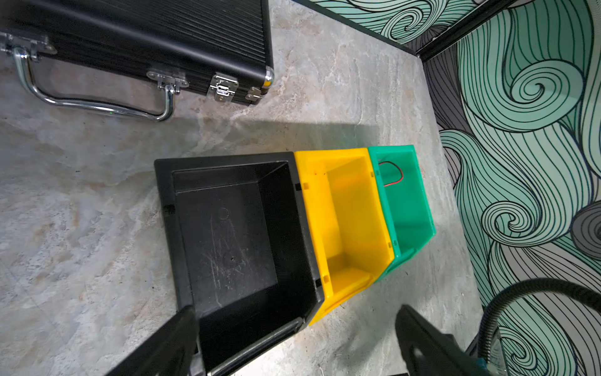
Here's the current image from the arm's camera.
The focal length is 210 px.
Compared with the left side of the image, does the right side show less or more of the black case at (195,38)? less
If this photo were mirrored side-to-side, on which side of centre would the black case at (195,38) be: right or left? right
